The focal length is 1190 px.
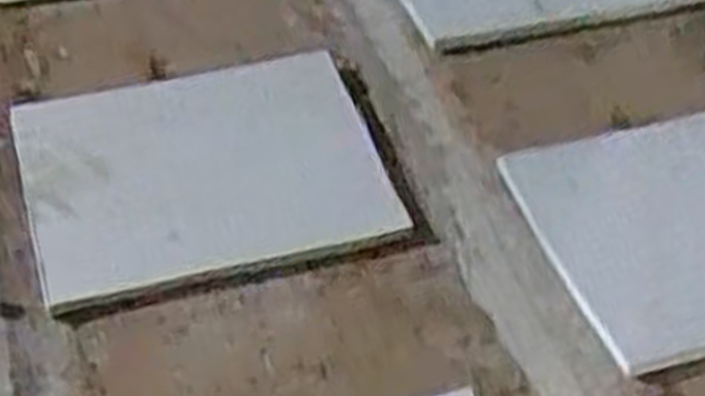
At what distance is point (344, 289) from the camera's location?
85.5 centimetres

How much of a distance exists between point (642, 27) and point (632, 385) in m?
0.387

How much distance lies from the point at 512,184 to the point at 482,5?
0.759 feet

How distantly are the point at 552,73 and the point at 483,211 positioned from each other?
0.620 ft

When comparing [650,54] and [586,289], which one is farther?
[650,54]

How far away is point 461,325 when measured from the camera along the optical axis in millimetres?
828

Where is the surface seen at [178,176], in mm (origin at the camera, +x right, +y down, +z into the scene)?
(-134, -16, 918)

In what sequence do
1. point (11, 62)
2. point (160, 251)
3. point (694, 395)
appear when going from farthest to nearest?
1. point (11, 62)
2. point (160, 251)
3. point (694, 395)

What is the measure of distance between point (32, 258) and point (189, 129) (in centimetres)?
16.2

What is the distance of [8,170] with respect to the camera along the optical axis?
937 millimetres

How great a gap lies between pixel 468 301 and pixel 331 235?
11.2 cm

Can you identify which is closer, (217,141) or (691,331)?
(691,331)

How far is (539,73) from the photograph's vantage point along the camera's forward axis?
3.346 ft

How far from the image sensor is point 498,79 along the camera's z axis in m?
1.013

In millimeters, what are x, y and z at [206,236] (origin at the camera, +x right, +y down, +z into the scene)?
(-106, 29, 871)

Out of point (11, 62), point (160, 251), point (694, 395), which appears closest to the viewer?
point (694, 395)

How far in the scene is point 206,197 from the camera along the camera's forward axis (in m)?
0.896

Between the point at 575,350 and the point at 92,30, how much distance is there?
50.8 centimetres

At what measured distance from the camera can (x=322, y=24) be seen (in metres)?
1.061

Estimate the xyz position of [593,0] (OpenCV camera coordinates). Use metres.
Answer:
(0.213, -0.174, 1.065)

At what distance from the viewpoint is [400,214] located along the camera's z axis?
88.7cm

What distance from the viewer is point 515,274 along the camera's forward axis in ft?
2.790
